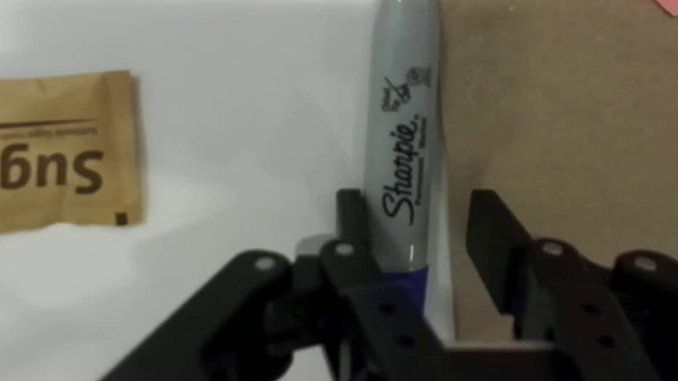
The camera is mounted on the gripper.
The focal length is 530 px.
**Question:** Compute the depth of the marker at (403, 113) in camera coordinates. Give it in millimetres. Leave out the unit.
**Answer:** 157

**Question:** Give me the direct distance from the marker at (403, 113) to point (143, 0). Give it in millimetres. Leave out the unit.
**Answer:** 82

**Question:** How much depth separates point (426, 337) from point (98, 138) (millimetres)? Leave out the unit.
**Answer:** 67

**Question:** Distance from camera to the sugar packet at (30, 156): does it exceed 64 mm? Write 1 for yes and 0 for no.
**Answer:** 1

**Question:** What's the range from the camera to point (442, 27) (millimetres)? Leave out the unit.
**Answer:** 163

**Question:** How much depth separates point (550, 322) from point (81, 76) (millimetres)? Leave out the unit.
**Answer:** 52

**Question:** So how far away from us is point (143, 0) in this picture (millimetres)? Leave out the unit.
**Answer:** 151

